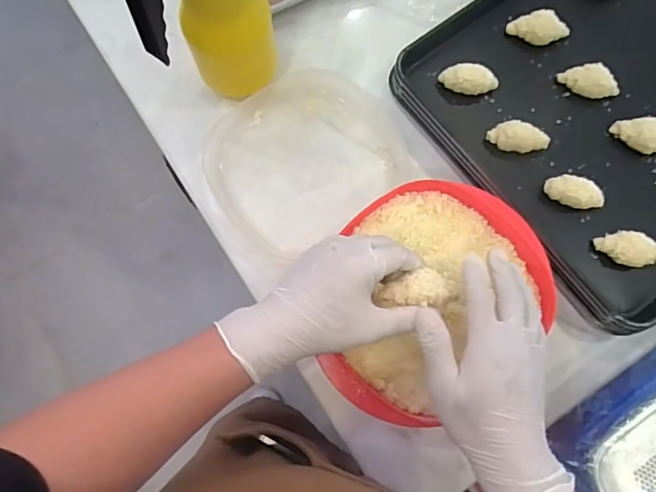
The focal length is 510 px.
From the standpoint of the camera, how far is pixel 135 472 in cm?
35.8

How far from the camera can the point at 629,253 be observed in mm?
533

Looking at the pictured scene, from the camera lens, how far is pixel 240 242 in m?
0.591

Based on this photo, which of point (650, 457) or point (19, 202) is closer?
point (650, 457)

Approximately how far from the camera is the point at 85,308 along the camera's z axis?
1578 mm

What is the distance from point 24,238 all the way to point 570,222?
5.262 feet

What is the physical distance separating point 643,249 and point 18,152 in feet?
5.856

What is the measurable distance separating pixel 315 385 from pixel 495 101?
389mm

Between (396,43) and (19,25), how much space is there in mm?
1579

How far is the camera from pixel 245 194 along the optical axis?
59.5 cm

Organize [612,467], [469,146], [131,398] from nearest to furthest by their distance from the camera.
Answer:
[131,398] → [612,467] → [469,146]

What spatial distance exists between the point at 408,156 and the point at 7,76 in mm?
1650

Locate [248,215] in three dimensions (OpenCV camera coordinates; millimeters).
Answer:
(-93, -36, 593)

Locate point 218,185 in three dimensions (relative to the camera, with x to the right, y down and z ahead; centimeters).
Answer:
(-12.7, -7.0, 58.7)

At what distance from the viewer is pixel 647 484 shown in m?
0.461

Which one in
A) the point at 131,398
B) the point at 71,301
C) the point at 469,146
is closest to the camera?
the point at 131,398

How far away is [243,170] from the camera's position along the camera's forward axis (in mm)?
600

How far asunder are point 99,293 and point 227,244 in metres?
1.172

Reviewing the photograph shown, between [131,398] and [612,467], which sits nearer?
[131,398]

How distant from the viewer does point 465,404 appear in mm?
366

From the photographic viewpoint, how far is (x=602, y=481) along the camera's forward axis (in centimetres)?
44.5

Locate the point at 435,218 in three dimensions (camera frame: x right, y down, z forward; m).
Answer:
(0.109, -0.028, 0.516)

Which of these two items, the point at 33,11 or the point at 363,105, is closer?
the point at 363,105
